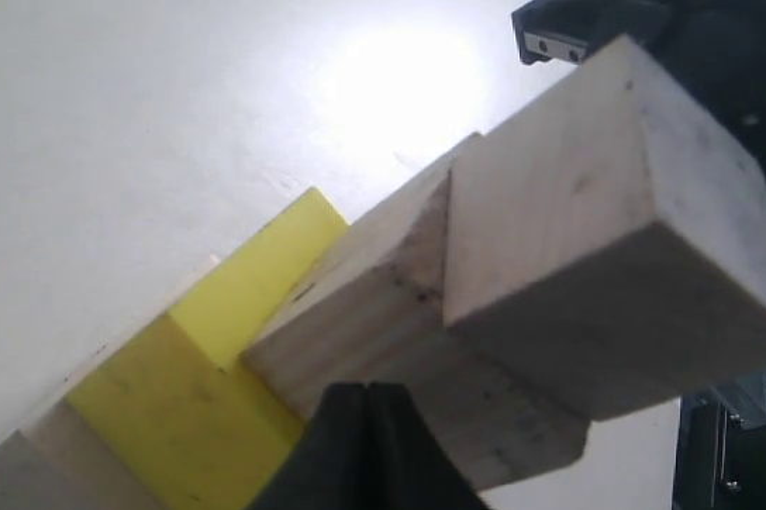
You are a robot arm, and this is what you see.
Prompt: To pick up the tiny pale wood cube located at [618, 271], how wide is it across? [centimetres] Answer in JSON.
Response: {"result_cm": 5.6}

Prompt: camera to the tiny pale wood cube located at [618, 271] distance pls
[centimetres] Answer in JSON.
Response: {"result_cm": 9.1}

